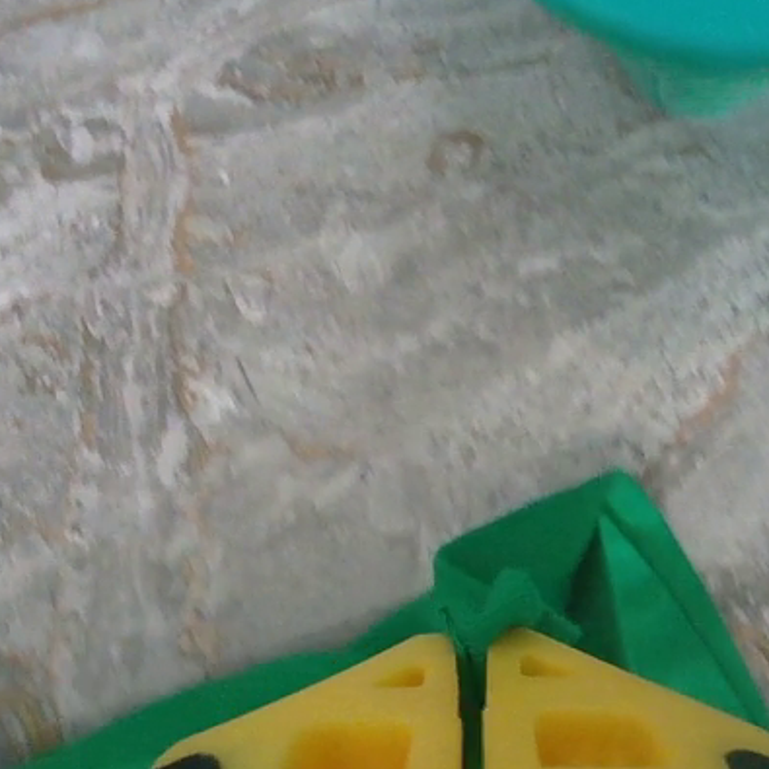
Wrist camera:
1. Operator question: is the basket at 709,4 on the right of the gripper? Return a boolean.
true
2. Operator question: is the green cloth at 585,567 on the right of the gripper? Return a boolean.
true
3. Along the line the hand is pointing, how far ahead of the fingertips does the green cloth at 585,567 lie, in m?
around 0.067m
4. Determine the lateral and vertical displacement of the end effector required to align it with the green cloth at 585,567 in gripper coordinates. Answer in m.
0.026m to the right and 0.037m down
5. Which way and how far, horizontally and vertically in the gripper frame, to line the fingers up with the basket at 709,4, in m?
0.023m to the right and 0.074m up
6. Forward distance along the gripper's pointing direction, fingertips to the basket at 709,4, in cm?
around 1.3cm
